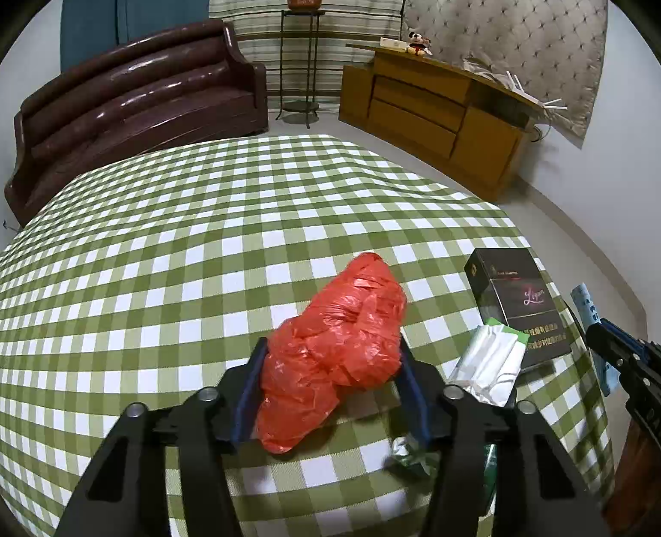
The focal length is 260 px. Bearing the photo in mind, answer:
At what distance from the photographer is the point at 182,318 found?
136 millimetres

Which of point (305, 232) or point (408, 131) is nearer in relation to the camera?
point (305, 232)

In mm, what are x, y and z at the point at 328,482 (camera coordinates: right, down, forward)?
(-1, 96, 89)

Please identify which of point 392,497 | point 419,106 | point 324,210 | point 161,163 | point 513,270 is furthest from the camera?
point 419,106

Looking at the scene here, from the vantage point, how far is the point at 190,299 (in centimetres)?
14.4

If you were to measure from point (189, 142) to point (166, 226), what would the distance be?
149.8 cm

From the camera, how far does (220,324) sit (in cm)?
13.6

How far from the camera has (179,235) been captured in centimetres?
17.7

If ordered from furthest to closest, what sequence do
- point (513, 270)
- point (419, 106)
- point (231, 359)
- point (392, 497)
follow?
point (419, 106)
point (513, 270)
point (231, 359)
point (392, 497)

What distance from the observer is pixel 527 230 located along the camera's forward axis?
1166 millimetres

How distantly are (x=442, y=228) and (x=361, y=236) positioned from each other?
6.8 cm

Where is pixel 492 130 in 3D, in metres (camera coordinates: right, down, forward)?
(0.816, -0.707, 1.005)

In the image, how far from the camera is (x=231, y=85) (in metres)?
1.460

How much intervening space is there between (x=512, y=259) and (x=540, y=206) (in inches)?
72.12

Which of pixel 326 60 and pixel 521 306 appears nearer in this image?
pixel 521 306

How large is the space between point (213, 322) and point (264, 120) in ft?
5.871

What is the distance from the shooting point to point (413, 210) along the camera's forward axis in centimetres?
21.1

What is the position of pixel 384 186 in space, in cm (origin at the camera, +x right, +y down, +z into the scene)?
(5.3, -8.2, 24.9)

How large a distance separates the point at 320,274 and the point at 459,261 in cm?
9.9

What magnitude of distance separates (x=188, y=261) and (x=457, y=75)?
146.5 cm

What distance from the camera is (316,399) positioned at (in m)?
0.087

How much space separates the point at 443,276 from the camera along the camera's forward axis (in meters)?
0.162
